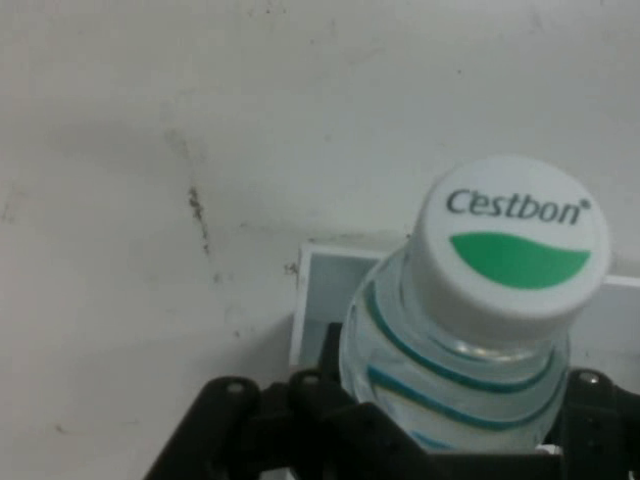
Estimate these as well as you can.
**When you look at this picture and think about how far things are from the camera, which would you say is nearer, the surface at (30, 141) or the box @ (317, 287)? Answer in JSON.**
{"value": "box @ (317, 287)"}

**At what distance from the camera does the surface at (10, 204) appear in millimetres? Answer in JSON.**
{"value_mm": 312}

**what is distance of the surface at (505, 45) to the camera
Measure in millimetres. Answer in JSON.**
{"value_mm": 376}

**Which sits in front relative to the camera, the surface at (179, 196) or the surface at (507, 21)? Answer in JSON.**
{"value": "surface at (179, 196)"}

**Could you estimate how far the surface at (336, 243) is from the camera in millimetres? Answer in JSON.**
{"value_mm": 313}

**Quick one: depth of the surface at (315, 198) in millimetres? Answer in JSON.**
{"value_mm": 323}

